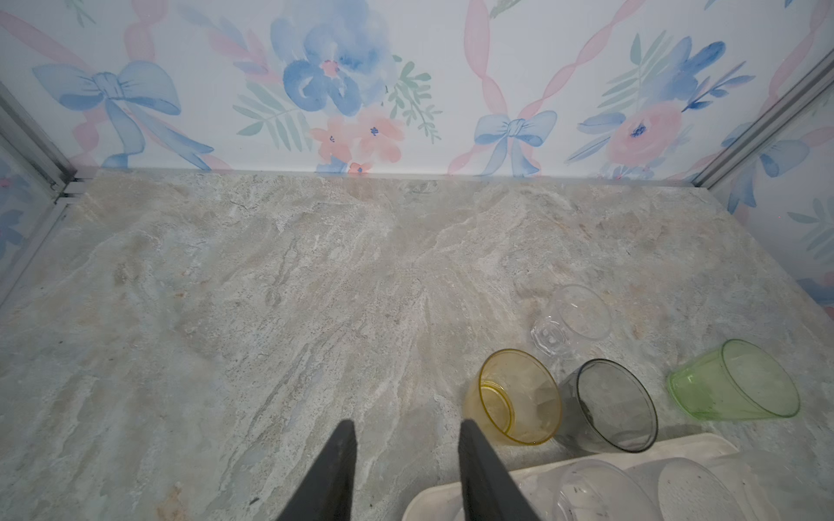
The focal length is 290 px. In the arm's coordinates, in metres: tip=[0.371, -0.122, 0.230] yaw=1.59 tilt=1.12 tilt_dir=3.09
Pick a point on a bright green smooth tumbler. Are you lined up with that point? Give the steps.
Bright green smooth tumbler: at (734, 384)
Spot straight below the gripper: (374, 480)
Error right in the picture ~ 0.351 m
Error up in the picture ~ 0.068 m
Picture right, in the arm's axes = (cos(yaw), sin(yaw)) = (cos(1.59), sin(1.59)) = (-0.019, 1.000)
Picture up, in the arm's axes = (-sin(yaw), cos(yaw)) = (-1.000, -0.019)
Move = error right * picture right + error up * picture up = 0.351 * (-0.019, 1.000) + 0.068 * (-1.000, -0.019) = (-0.075, 0.350) m
Target = tip + move = (0.371, -0.122) + (-0.075, 0.350) = (0.296, 0.228) m
Distance to move = sqrt((-0.075)**2 + 0.350**2) = 0.358 m
Lined up (within 0.02 m)? 0.358 >= 0.02, so no
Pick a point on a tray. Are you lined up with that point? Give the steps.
Tray: at (696, 451)
Spot straight below the gripper: (374, 480)
Error right in the picture ~ 0.358 m
Error up in the picture ~ 0.023 m
Picture right, in the arm's axes = (cos(yaw), sin(yaw)) = (cos(1.59), sin(1.59)) = (-0.019, 1.000)
Picture up, in the arm's axes = (-sin(yaw), cos(yaw)) = (-1.000, -0.019)
Move = error right * picture right + error up * picture up = 0.358 * (-0.019, 1.000) + 0.023 * (-1.000, -0.019) = (-0.030, 0.358) m
Target = tip + move = (0.371, -0.122) + (-0.030, 0.358) = (0.341, 0.236) m
Distance to move = sqrt((-0.030)**2 + 0.358**2) = 0.359 m
Lined up (within 0.02 m)? 0.359 >= 0.02, so no
